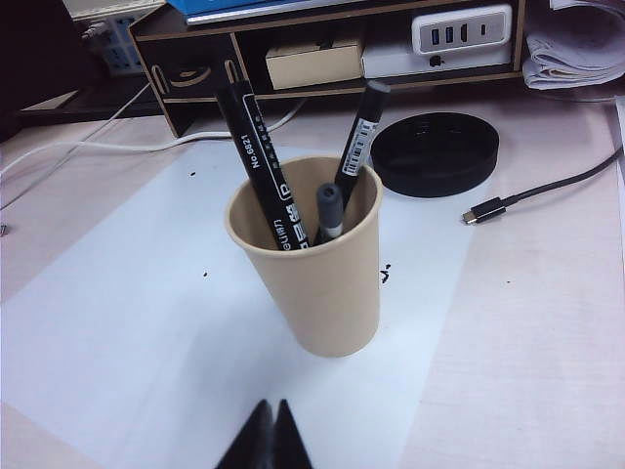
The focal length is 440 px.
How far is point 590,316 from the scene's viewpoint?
0.236m

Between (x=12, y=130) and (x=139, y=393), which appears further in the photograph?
(x=12, y=130)

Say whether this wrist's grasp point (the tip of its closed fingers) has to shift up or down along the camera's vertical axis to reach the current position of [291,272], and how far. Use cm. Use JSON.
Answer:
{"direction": "up", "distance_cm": 2.0}

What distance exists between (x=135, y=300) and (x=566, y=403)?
0.882ft

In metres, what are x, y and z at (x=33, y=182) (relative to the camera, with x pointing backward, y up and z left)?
(-0.488, 0.056, 0.311)

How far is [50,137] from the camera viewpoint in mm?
578

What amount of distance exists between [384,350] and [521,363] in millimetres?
69

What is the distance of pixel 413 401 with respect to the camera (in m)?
0.220

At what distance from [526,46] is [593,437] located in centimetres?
29.5

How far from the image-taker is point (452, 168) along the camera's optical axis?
1.149 feet

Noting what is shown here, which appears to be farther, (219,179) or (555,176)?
(219,179)

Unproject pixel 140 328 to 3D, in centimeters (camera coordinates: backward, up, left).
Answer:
(-29.3, -6.3, 11.7)

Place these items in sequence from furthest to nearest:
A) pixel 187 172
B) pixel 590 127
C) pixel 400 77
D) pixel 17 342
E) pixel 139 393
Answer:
pixel 187 172
pixel 400 77
pixel 590 127
pixel 17 342
pixel 139 393

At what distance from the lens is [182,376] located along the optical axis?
258 mm

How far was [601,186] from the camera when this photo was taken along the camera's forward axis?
12.16 inches

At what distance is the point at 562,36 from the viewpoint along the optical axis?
0.354m

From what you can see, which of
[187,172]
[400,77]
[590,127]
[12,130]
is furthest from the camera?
[12,130]

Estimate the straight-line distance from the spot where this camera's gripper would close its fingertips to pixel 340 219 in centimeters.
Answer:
8.6

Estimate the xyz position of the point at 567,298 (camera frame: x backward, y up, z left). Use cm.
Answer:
(-24.7, -3.6, -13.8)

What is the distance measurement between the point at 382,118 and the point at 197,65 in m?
0.187

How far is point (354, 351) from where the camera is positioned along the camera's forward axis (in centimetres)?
24.6

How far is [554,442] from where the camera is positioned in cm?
19.4

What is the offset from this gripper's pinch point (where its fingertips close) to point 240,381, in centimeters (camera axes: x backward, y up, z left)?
(-15.3, -4.6, 3.4)

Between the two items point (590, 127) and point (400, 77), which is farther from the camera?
point (400, 77)

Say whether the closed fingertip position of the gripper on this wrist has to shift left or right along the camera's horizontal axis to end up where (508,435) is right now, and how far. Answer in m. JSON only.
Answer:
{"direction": "right", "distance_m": 0.094}

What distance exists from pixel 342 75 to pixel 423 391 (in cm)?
30.2

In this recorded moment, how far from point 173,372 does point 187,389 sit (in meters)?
0.016
